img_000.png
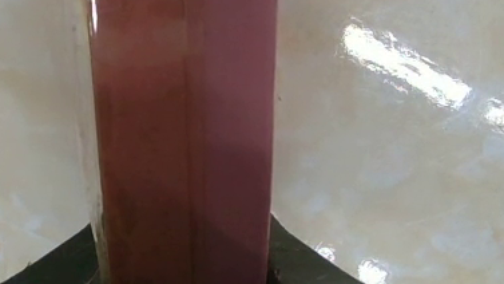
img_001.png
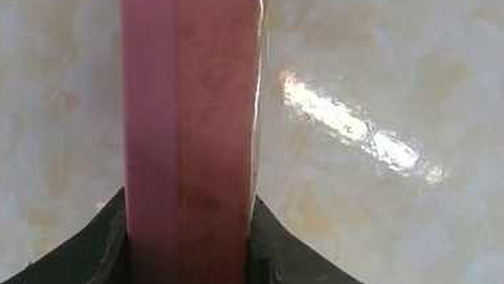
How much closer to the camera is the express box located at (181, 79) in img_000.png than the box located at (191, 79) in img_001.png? 28 millimeters
